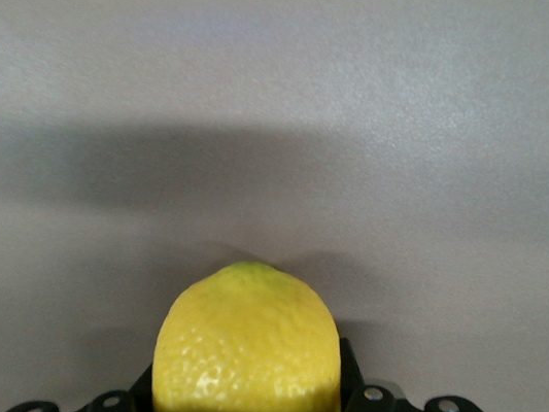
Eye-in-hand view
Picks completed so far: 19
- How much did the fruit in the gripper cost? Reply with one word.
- Unknown
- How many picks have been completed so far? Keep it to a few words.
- 19 picks
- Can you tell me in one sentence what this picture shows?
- A yellow lemon sits between the black parts of a gripper, in front of a plain grey surface with soft shadows.
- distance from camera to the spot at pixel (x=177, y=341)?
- Approximately 10.9 centimeters.
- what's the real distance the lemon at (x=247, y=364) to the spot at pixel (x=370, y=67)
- Approximately 10.5 centimeters.
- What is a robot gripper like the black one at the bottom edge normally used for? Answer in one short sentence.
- It is used to grasp and hold objects.
